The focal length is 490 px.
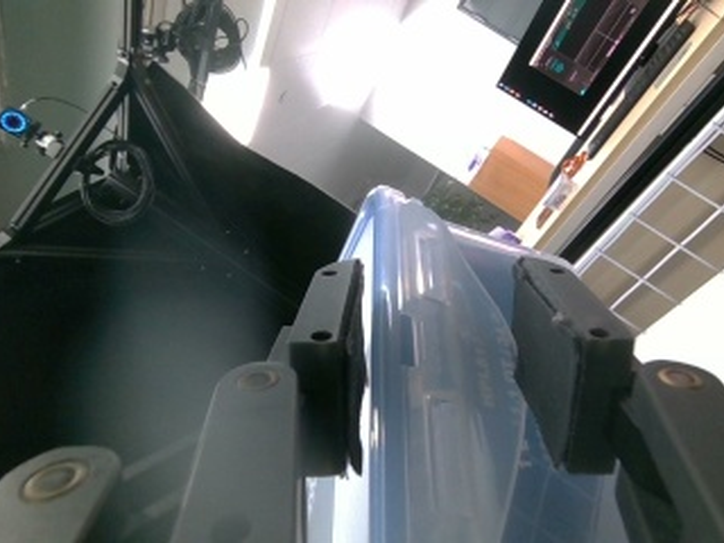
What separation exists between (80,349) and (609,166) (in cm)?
151.2

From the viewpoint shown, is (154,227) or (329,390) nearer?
(329,390)

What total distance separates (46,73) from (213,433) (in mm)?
3349

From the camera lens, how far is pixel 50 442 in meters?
1.273

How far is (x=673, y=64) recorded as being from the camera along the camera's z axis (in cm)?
122.9

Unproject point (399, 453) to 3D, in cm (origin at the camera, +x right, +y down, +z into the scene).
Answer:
(0.6, 2.7, 7.4)

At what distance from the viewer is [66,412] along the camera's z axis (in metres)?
1.317

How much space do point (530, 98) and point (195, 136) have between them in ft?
3.640

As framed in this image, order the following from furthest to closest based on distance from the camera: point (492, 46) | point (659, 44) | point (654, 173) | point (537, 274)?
point (492, 46) > point (659, 44) > point (654, 173) > point (537, 274)

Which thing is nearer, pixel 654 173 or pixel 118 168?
pixel 654 173

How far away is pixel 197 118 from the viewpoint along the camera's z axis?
1581 mm

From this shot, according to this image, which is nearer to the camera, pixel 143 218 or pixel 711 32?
pixel 711 32

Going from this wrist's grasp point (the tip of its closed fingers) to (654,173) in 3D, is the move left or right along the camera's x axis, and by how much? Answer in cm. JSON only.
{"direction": "right", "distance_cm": 55.0}

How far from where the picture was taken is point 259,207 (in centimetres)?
159.5

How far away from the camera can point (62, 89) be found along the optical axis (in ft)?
9.091

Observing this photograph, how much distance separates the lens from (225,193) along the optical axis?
5.308 ft

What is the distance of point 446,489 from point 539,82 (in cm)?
176.2

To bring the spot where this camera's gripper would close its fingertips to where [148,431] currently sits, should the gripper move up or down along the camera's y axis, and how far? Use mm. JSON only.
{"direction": "down", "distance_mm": 429}

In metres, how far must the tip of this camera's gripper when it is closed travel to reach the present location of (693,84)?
1.289

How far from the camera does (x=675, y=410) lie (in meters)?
0.063

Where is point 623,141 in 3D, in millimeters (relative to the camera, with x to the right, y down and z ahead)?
(695, -346, 1257)

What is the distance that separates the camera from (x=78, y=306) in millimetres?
1448

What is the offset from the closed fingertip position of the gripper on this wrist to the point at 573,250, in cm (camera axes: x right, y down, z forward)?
(46.9, -5.6, 98.5)

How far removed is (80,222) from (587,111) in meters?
1.646

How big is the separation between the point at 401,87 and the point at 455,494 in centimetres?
451.0

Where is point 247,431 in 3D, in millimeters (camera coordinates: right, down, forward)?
(-15, 21, 64)

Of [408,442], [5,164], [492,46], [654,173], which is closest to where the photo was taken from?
[408,442]
